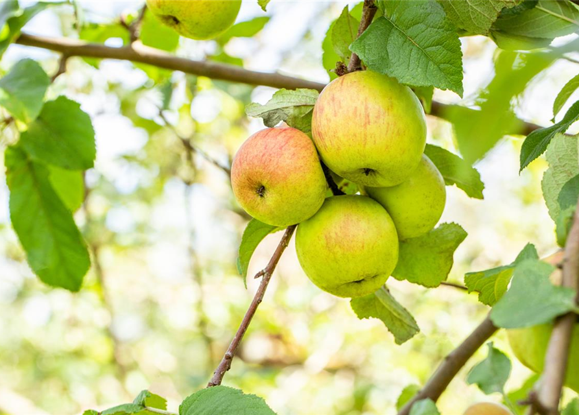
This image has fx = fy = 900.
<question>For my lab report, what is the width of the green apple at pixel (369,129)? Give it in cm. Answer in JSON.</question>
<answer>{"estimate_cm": 6.9}</answer>
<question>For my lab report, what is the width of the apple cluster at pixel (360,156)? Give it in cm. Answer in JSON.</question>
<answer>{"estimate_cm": 12.7}</answer>
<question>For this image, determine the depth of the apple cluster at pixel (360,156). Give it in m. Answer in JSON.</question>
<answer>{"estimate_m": 0.509}</answer>
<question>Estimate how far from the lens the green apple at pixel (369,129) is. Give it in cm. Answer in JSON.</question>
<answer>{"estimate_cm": 50.5}</answer>
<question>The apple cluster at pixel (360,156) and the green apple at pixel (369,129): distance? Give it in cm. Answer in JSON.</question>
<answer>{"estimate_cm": 1.6}</answer>
